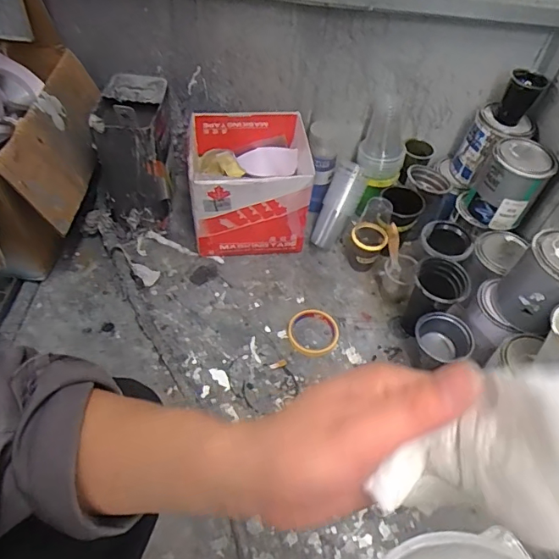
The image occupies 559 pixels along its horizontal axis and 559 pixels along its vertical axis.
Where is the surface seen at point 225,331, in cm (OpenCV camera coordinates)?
(-10.1, 9.7, 89.3)

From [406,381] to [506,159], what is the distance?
28.97 inches

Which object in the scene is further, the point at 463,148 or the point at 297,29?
the point at 463,148

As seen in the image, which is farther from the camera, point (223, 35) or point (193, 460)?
point (223, 35)

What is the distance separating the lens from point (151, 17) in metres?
0.841

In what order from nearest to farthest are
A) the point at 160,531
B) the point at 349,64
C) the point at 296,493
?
the point at 296,493 → the point at 160,531 → the point at 349,64

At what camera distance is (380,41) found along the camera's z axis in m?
0.847

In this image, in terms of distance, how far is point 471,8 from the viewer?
2.573 ft

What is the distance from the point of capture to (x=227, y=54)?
0.895 meters

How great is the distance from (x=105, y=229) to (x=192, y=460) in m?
0.818

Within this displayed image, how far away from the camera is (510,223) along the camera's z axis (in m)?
0.878

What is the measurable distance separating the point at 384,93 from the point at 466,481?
33.47 inches

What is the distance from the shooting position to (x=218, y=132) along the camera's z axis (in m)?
1.005

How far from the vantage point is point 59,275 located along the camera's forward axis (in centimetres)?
93.9

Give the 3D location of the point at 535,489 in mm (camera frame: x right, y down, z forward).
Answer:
(101, 83, 190)

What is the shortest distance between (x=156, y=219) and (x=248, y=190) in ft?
0.806

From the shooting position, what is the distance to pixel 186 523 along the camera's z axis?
68.2 cm

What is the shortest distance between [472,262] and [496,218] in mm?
92

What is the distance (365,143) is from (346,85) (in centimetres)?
12.4

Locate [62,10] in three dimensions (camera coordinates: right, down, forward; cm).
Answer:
(-38.7, -48.0, 83.9)

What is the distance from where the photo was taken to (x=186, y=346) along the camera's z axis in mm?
863

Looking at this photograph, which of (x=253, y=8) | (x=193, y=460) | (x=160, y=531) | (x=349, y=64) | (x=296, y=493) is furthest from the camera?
(x=349, y=64)

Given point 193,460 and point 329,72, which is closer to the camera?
point 193,460
